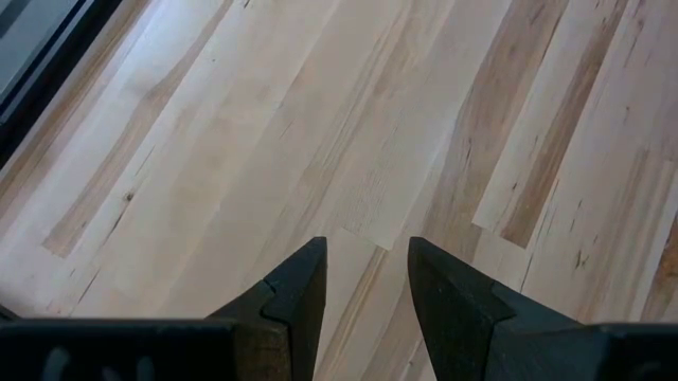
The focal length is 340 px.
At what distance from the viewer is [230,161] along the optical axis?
10.92 inches

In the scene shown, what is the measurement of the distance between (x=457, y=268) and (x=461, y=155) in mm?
205

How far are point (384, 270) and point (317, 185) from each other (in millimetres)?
83

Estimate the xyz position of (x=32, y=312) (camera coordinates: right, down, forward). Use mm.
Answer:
(-236, 91, 260)

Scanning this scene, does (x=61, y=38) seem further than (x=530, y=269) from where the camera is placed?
Yes

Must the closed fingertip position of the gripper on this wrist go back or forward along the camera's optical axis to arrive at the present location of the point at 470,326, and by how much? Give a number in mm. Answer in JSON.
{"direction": "back", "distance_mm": 42}

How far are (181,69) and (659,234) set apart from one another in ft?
1.318

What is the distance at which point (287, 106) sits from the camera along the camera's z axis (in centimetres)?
28.5

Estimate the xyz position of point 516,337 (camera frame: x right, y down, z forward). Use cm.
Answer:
(2.8, 2.3, 5.4)

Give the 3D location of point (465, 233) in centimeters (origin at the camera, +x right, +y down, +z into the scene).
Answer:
(9.4, 3.0, 25.8)

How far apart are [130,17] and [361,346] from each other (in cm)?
34.5

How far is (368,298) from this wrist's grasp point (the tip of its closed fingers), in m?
0.154

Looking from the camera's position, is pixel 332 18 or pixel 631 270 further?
pixel 332 18

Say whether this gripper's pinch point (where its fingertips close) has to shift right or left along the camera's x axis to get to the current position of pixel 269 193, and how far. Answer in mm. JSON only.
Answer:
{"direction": "left", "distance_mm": 67}

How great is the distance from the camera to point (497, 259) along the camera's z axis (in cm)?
25.3

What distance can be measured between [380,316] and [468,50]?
0.229m

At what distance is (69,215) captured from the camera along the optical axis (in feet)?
0.898

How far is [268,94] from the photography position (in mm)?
288

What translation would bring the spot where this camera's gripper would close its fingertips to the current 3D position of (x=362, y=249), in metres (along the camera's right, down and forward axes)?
(0.006, 0.023, 0.150)

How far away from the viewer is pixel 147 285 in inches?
10.25

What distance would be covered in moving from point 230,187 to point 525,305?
24.3cm

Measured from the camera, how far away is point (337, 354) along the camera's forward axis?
9.66 inches

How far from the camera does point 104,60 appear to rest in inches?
11.82

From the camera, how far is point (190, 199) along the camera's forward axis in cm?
27.3

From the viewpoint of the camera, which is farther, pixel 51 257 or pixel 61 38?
pixel 61 38
